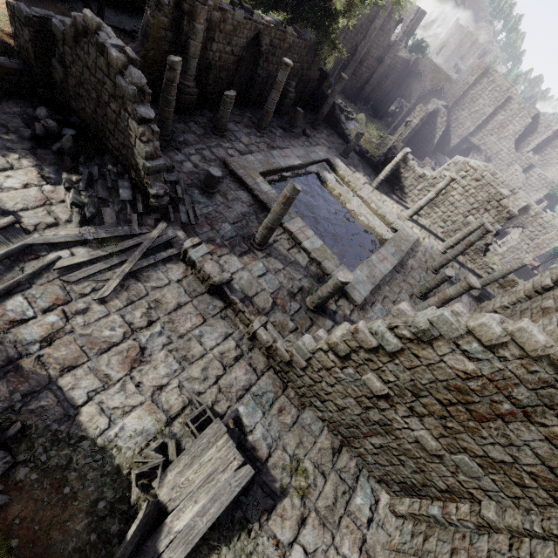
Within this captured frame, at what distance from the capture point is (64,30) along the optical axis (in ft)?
27.8

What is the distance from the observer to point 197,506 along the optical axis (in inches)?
234

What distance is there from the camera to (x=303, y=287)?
11.9 meters

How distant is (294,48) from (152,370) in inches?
813

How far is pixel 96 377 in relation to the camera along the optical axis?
683 cm

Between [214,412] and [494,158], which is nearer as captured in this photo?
[214,412]

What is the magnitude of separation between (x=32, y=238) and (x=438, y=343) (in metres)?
10.4

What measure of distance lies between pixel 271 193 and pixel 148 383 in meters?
10.2

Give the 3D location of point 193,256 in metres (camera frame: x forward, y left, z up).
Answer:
(9.27, 2.82, 0.74)

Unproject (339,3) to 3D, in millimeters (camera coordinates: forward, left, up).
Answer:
(17109, -3716, 16922)

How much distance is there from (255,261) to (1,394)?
26.1 ft

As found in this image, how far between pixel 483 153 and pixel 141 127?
5221 cm

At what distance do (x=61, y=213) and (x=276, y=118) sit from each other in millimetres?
16480

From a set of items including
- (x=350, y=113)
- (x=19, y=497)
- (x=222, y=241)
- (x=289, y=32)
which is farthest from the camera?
(x=350, y=113)

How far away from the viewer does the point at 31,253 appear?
7668 mm

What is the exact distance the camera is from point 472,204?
805 inches

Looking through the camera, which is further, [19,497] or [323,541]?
[323,541]

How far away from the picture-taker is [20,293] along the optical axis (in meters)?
7.05

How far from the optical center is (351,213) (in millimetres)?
18141

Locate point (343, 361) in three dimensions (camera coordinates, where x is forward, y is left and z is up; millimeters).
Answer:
(7211, -1656, -2129)

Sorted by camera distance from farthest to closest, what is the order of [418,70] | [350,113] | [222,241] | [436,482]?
[418,70] > [350,113] > [222,241] > [436,482]

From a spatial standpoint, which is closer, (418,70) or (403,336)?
(403,336)

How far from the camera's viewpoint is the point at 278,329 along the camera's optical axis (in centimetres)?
1015
